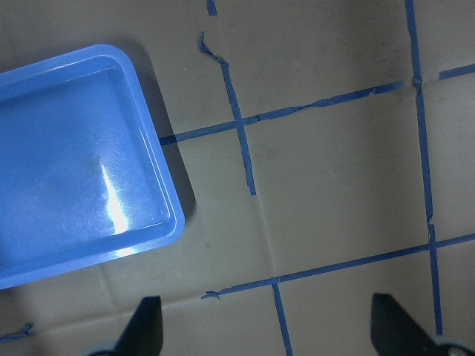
Along where the gripper points, the separation between its tips and the shallow glossy blue plastic tray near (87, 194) is 315 millimetres.
According to the wrist camera, the shallow glossy blue plastic tray sits relative to the claw's center line at 6 millimetres up.
With respect to the gripper tips, the lateral displacement of the shallow glossy blue plastic tray is 221 millimetres left.
